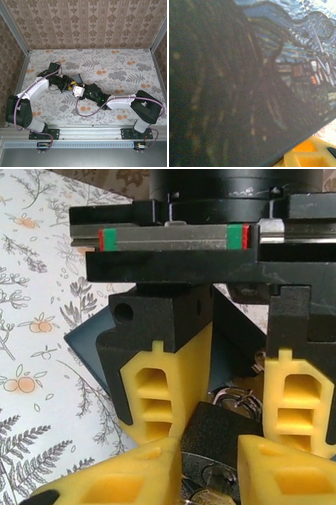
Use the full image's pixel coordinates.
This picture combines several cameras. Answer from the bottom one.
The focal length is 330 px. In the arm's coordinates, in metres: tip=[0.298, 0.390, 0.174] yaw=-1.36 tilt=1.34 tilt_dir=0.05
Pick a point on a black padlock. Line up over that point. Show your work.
Black padlock: pixel (225, 433)
Where the gripper would land: (191, 467)
Gap right in the image ≈ 0.010 m
Gap up in the image ≈ 0.012 m
Image right, in the arm's axes = (cos(yaw), sin(yaw)) = (cos(-1.36), sin(-1.36)) = (0.209, -0.978)
Image up, in the arm's axes = (-sin(yaw), cos(yaw)) = (0.978, 0.209)
Move = gap right × image right + gap up × image up = 0.010 × (0.209, -0.978) + 0.012 × (0.978, 0.209) = (0.014, -0.007) m
Target = tip + move = (0.298, 0.390) + (0.014, -0.007) = (0.312, 0.383) m
Distance to move = √(0.014² + (-0.007)²) = 0.016 m
Already lined up (within 0.02 m)? 0.016 < 0.02, so yes
